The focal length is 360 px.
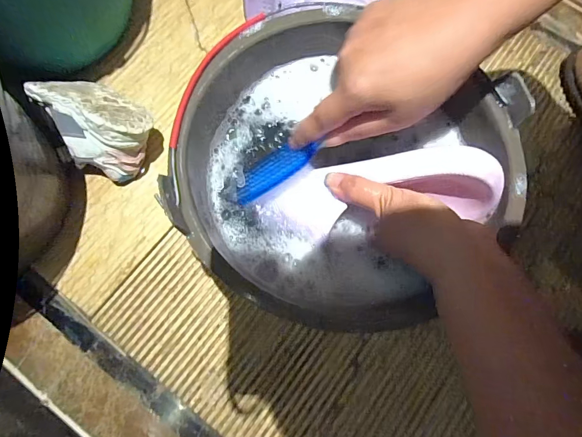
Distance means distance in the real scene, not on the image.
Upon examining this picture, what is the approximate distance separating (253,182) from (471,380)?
32.3 cm

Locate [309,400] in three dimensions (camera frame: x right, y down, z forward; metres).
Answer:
(0.021, 0.201, 0.397)

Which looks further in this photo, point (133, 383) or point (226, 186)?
point (133, 383)

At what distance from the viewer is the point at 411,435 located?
390 millimetres

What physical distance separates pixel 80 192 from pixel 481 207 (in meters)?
0.449

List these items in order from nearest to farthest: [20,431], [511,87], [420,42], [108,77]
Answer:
[420,42] → [511,87] → [20,431] → [108,77]

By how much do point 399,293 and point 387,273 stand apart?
0.019m

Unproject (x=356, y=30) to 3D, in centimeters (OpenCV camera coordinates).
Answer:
(4.6, -13.2, 25.1)

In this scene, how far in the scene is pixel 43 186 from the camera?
419mm

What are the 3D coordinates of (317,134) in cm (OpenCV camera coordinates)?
(2.2, -6.8, 29.1)

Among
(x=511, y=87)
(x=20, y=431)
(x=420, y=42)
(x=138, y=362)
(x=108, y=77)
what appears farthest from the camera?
(x=108, y=77)

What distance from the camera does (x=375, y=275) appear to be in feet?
0.986

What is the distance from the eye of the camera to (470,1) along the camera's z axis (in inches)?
8.22

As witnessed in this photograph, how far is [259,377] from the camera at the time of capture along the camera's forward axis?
40.2 cm

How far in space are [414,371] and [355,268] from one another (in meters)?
0.183

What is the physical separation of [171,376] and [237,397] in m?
0.077

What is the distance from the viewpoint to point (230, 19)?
1.688 ft

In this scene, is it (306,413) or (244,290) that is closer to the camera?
(244,290)

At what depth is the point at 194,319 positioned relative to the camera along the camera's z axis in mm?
413

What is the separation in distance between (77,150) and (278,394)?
0.359 meters

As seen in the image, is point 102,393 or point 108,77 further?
point 108,77

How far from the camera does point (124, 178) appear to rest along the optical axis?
43.8 cm

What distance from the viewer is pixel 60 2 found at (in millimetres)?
421
